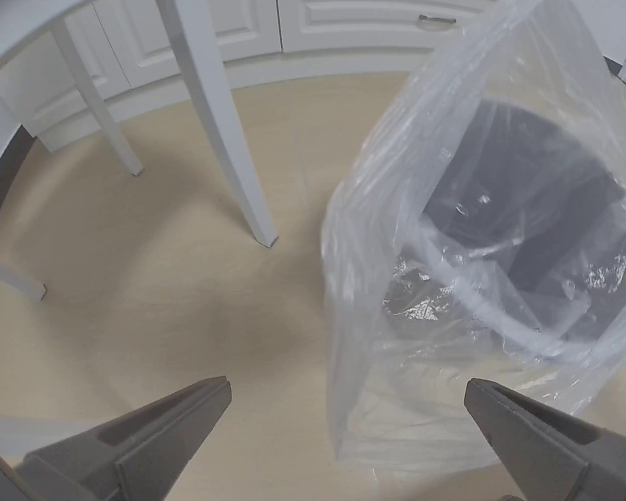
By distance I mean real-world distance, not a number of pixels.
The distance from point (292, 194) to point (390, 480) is 0.445 m.
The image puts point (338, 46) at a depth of 0.561 m.
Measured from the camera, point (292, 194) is 0.447 m away.
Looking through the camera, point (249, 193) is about 0.293 m away.
